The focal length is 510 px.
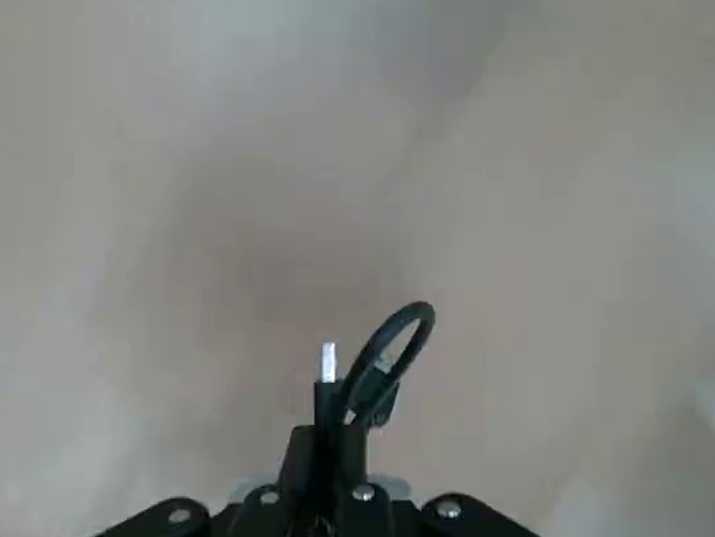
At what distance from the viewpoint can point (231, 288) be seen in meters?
0.393

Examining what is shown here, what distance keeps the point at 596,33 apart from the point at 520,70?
65mm

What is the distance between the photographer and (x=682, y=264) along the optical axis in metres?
0.444

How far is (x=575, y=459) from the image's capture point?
1.581 feet

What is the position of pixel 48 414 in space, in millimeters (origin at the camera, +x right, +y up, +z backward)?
(-242, -115, -397)

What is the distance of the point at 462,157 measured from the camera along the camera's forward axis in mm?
392

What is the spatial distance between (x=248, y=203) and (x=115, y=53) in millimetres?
132

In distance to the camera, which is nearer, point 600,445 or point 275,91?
point 275,91

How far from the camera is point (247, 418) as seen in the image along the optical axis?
42.2cm

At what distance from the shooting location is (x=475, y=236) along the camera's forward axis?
16.18 inches

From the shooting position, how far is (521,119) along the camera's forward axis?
39.2 cm

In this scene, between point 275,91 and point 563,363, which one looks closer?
point 275,91

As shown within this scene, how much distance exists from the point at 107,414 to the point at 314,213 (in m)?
0.230

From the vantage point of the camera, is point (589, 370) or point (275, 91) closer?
point (275, 91)

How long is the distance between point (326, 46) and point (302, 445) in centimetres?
30.2

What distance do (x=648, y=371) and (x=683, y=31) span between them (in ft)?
0.952

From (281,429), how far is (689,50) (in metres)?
0.447

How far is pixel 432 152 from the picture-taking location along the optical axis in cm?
38.8

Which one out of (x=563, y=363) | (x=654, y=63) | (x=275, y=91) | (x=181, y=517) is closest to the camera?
(x=181, y=517)

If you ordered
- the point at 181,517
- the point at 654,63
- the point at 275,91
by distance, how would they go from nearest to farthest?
the point at 181,517
the point at 275,91
the point at 654,63

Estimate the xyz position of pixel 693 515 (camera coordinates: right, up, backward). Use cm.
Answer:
(34.5, -25.4, -51.8)

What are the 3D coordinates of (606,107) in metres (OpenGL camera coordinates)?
(0.196, 0.127, -0.399)

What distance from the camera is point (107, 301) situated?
1.252 feet
